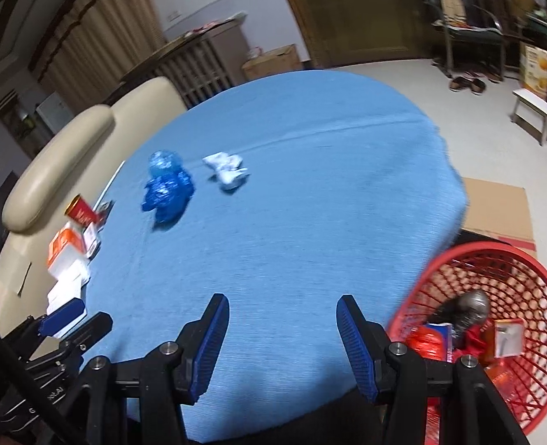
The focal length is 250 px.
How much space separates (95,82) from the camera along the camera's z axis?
251.2 centimetres

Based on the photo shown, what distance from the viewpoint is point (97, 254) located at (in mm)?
429

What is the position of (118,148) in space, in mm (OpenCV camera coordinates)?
(-532, -257, 725)

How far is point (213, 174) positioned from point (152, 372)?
0.38 m

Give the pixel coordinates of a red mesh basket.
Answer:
(523, 271)

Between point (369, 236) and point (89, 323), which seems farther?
point (369, 236)

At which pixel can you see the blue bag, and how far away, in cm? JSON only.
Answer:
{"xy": [166, 188], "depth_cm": 34.3}

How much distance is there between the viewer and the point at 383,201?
245 mm

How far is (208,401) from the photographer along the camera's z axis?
18.1 cm

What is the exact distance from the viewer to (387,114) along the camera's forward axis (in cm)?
34.4

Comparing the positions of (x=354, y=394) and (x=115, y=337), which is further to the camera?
(x=115, y=337)

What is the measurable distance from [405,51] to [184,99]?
218.9 cm

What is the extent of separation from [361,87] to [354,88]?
1.4 cm

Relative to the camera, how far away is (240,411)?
0.552ft

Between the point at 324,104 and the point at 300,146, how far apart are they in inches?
5.37

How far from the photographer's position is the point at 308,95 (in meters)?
0.49

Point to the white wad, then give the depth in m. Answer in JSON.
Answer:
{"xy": [226, 169], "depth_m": 0.355}

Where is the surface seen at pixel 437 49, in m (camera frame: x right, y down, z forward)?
(1.586, -1.729, 1.652)

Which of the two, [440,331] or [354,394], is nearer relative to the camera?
[354,394]

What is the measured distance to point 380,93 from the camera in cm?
39.6
